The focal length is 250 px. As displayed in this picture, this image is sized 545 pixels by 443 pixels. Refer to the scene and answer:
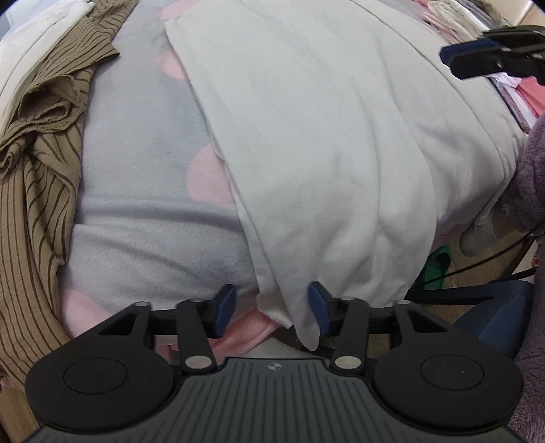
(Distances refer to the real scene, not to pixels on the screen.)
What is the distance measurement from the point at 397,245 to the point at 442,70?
1.331 feet

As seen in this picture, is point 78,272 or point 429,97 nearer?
point 78,272

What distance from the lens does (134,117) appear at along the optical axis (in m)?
0.189

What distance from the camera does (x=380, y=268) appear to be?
0.185m

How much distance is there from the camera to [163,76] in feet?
0.692

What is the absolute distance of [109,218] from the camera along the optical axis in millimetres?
153

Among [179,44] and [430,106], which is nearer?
[179,44]

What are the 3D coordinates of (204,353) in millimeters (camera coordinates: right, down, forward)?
(-20, 36, 65)

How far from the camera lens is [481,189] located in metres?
0.237

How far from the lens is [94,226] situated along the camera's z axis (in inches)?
5.68

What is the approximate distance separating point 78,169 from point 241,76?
17.6 centimetres

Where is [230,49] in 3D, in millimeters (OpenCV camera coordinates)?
(-51, -205, 239)

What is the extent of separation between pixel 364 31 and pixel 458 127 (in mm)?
233

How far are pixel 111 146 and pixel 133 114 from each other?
0.130ft

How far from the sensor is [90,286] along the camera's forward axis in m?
0.133

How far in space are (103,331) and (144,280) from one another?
0.082m

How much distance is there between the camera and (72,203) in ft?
0.454

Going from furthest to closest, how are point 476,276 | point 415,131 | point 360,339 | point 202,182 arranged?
point 476,276, point 415,131, point 202,182, point 360,339

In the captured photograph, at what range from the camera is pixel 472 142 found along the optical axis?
0.840ft

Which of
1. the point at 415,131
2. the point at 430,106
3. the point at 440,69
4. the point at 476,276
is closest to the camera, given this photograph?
the point at 415,131

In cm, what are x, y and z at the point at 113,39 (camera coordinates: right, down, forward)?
(-20.9, -24.4, 21.0)

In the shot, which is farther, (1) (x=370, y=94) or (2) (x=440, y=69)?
(2) (x=440, y=69)

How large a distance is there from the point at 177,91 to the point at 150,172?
0.094 m
